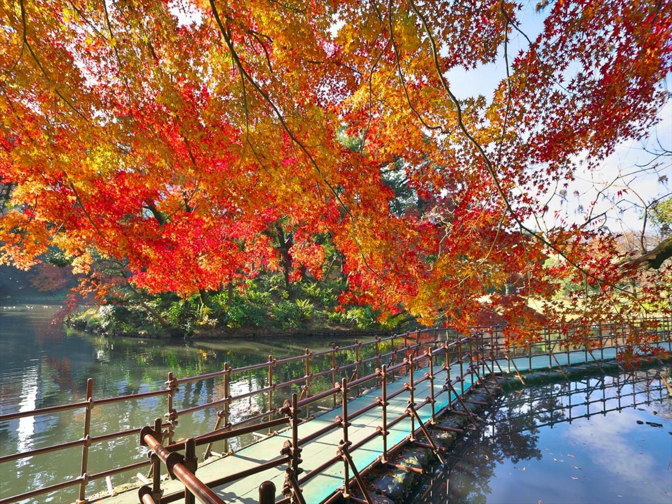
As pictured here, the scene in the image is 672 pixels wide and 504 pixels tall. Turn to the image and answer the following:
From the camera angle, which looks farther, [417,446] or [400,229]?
[400,229]

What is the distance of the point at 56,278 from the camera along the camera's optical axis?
25219 millimetres

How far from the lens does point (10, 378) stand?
13.0m

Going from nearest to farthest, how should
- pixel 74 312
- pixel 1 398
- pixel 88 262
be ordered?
1. pixel 1 398
2. pixel 88 262
3. pixel 74 312

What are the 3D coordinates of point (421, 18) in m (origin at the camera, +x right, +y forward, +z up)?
(0.93, 4.02, 2.54)

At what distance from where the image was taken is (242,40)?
6.94 meters

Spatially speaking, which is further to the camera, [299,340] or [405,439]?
[299,340]

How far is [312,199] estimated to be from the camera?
343 inches

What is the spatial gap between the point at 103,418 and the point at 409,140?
10.0 meters

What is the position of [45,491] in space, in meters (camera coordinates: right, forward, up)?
(-3.04, 3.88, -2.51)

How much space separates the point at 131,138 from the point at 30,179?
2.40 m

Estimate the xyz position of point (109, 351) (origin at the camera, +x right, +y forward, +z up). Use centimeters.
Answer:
(-1080, 1766, -474)

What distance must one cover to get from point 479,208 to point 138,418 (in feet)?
31.4

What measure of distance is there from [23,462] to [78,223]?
4.87 meters

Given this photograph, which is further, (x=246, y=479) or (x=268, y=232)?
(x=268, y=232)

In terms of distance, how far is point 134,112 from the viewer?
7676mm

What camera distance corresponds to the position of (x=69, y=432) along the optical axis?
847 centimetres

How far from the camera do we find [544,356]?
575 inches

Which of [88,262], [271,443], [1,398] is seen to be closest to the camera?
[271,443]

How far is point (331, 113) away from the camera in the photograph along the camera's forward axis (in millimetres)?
8703

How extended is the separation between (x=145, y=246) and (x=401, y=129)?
22.4ft

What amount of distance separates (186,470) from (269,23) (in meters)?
6.75

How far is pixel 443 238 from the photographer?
753 centimetres
